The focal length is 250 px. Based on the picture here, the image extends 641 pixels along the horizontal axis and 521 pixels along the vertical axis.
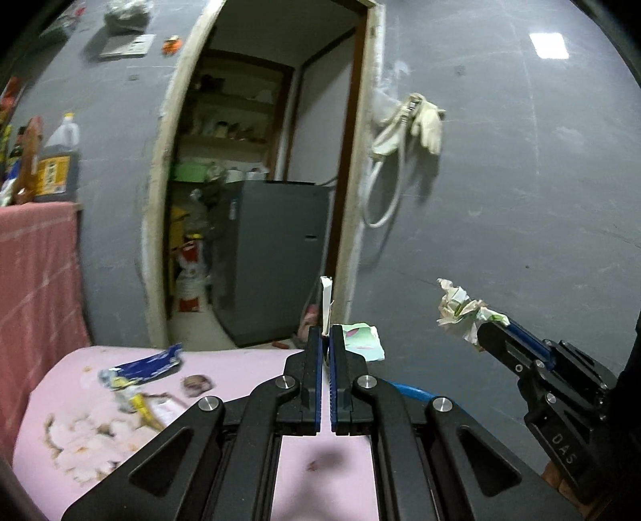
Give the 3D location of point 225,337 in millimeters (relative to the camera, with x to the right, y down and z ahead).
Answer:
(-544, 380, 1272)

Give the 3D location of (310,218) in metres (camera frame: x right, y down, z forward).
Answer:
(-0.060, -0.260, 1.236)

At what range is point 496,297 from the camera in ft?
1.871

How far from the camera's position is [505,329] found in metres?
0.115

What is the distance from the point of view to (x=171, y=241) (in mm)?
1321

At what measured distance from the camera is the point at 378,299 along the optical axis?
984 mm

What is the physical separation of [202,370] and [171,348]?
0.057 meters

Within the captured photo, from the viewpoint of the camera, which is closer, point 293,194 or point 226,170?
point 293,194

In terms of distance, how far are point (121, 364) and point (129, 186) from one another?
0.482 m

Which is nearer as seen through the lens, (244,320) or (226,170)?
(244,320)

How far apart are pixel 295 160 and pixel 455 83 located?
4.273 feet

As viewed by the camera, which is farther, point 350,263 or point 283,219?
point 283,219

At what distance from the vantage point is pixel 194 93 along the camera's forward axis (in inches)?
53.29

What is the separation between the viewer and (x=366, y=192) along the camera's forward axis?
767mm

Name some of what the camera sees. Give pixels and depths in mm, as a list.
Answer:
- folded paper scrap (327, 299): 126 mm

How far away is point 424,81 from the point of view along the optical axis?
0.694 m

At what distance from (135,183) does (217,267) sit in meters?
0.897

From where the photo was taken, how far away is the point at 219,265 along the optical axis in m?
1.314
